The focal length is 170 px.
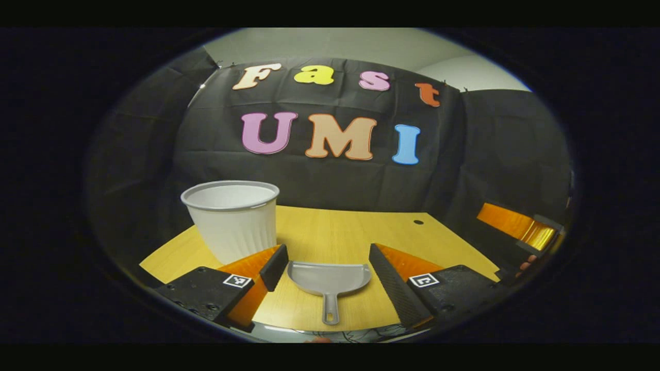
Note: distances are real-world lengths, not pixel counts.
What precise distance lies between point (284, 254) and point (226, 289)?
0.279 ft

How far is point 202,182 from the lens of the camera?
2.126 ft

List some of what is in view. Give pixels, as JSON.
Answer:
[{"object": "yellow wooden table", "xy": [330, 232]}]

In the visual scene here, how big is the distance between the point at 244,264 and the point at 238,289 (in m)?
0.037

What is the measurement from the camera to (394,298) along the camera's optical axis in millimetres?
69

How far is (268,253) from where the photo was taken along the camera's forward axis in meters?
0.116

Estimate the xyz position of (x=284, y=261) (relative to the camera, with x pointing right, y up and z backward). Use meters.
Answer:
(-0.041, -0.078, -0.132)

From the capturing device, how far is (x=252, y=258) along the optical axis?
100mm

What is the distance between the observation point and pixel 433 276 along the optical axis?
0.199ft

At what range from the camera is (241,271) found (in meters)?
0.079

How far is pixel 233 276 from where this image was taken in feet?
0.218

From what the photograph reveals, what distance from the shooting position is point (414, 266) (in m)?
0.085

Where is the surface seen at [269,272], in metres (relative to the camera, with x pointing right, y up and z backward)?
(-0.041, -0.066, -0.092)
